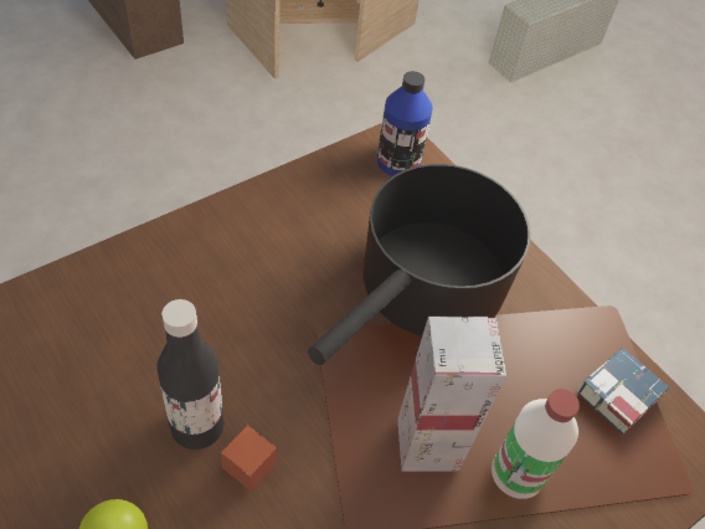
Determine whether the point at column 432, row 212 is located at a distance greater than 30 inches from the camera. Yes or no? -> Yes.
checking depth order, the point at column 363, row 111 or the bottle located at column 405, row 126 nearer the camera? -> bottle located at column 405, row 126
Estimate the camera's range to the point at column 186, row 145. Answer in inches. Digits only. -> 81.6
